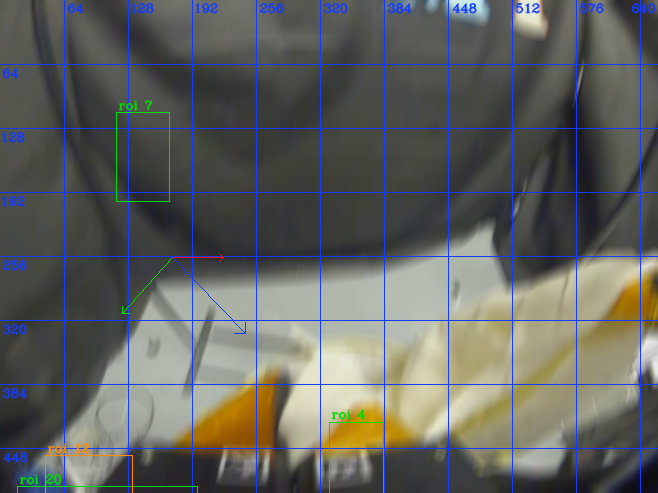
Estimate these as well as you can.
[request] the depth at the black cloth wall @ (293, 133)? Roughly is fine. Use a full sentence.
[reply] The depth at the black cloth wall @ (293, 133) is 87 centimetres.
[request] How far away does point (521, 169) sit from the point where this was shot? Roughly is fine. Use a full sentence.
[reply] The camera sees point (521, 169) at a depth of 113 centimetres.
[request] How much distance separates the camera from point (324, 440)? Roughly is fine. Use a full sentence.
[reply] The depth of point (324, 440) is 9 centimetres.
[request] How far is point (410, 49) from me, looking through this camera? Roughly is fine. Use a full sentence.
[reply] The camera sees point (410, 49) at a depth of 72 centimetres.
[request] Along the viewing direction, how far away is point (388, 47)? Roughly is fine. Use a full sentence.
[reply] The estimated depth of point (388, 47) from the camera is 71 centimetres.
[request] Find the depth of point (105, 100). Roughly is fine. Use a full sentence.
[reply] Judging by eye, point (105, 100) is 66 centimetres from the camera.
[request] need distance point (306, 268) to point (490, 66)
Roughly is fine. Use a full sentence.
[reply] The real-world distance between point (306, 268) and point (490, 66) is approximately 111 centimetres.
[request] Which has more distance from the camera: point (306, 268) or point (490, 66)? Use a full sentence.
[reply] Between point (490, 66) and point (306, 268), the one lying at greater depth is point (306, 268).
